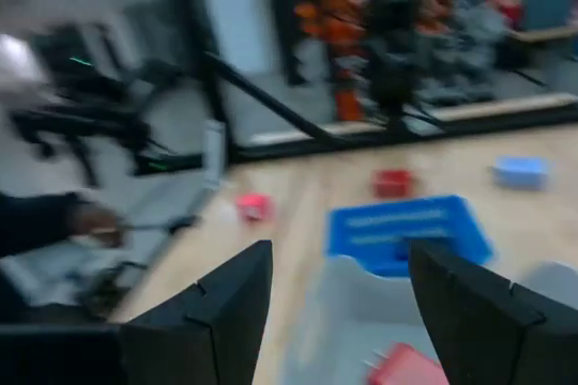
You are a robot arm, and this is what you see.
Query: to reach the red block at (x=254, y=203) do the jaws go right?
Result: No.
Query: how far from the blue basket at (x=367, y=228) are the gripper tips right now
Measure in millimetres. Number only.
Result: 309
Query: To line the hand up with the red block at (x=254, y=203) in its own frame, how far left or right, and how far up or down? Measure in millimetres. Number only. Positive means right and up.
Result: (-91, -143)
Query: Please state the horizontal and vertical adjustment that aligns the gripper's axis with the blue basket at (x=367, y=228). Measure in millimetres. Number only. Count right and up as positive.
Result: (62, -127)
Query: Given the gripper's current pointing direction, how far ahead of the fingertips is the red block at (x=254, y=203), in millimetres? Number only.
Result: 393
